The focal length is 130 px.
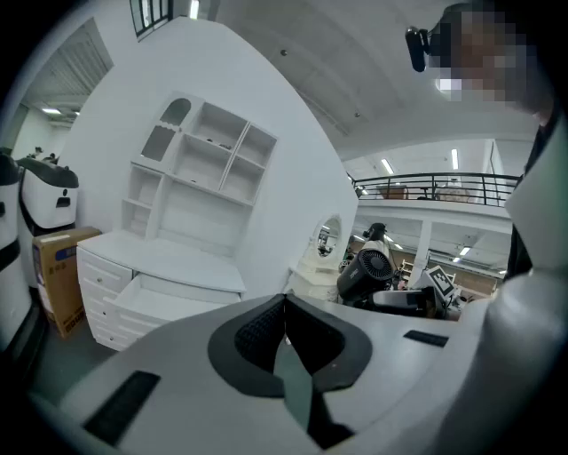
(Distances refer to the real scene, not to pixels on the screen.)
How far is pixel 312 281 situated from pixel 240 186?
117.3 cm

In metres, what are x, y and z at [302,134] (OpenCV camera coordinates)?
(0.229, -1.143, 1.436)

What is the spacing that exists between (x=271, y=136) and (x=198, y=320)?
1291 millimetres

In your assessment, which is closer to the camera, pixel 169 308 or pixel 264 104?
pixel 169 308

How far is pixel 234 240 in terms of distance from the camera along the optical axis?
1232 mm

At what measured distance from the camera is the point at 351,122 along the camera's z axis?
4322mm

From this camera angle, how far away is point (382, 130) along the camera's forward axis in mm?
3716

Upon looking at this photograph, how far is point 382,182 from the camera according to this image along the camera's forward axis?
3.90m

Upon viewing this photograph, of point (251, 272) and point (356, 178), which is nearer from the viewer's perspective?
point (251, 272)

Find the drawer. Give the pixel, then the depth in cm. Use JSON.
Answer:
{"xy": [169, 303], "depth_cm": 49.7}

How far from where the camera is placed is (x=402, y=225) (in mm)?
3775

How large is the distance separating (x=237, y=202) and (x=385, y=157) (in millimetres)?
6478

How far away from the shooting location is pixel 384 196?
3866mm

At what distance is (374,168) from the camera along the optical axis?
5.29m

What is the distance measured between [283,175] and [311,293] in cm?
126.0

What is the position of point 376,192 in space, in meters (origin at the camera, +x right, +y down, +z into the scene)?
(3.297, -1.278, 4.118)

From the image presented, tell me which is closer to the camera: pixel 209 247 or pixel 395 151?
pixel 209 247

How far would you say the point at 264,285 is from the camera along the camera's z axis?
4.845 feet
